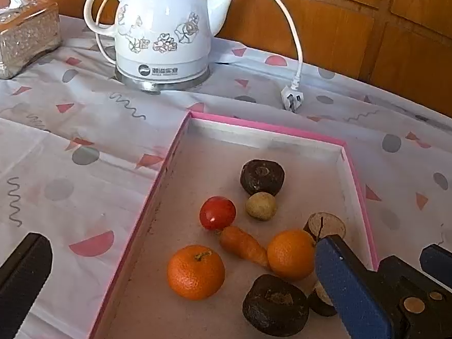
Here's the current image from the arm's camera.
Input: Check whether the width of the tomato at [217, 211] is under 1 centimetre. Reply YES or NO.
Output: NO
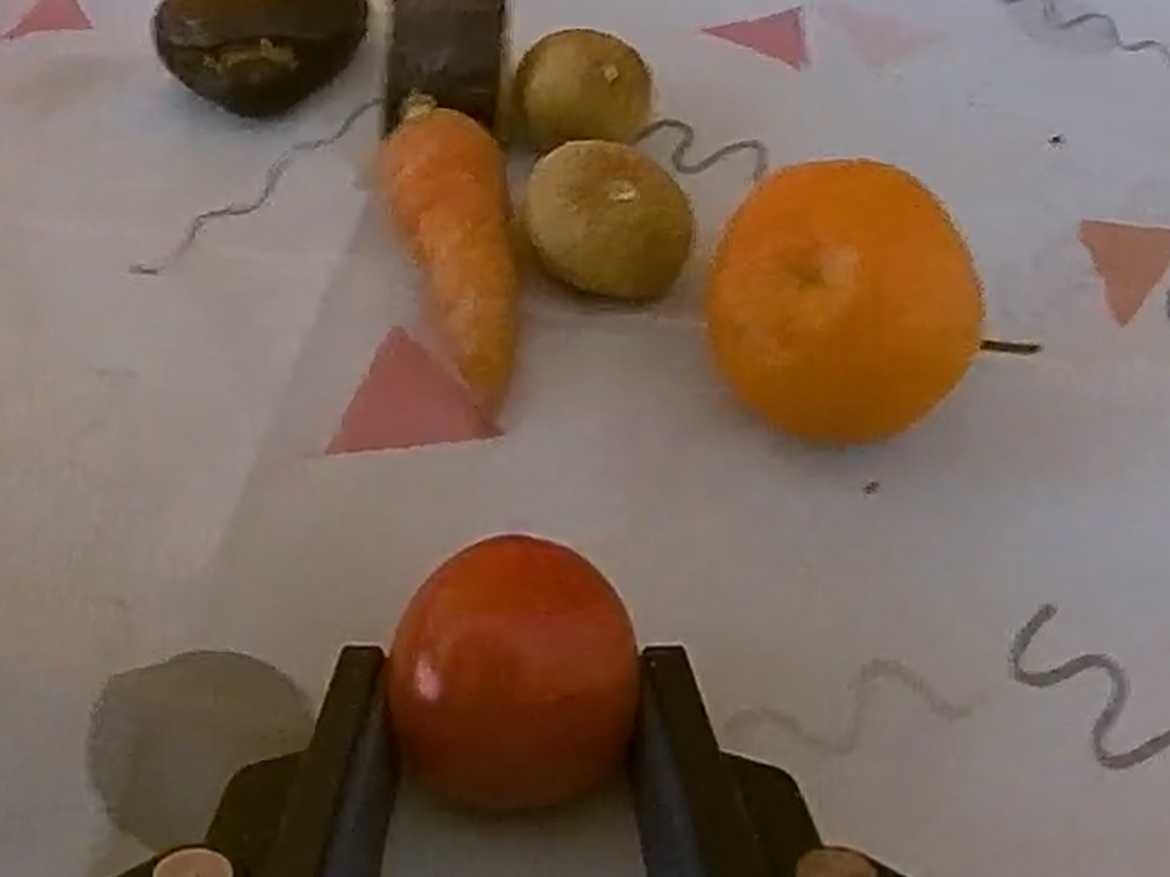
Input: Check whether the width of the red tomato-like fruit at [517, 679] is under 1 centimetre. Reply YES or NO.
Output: NO
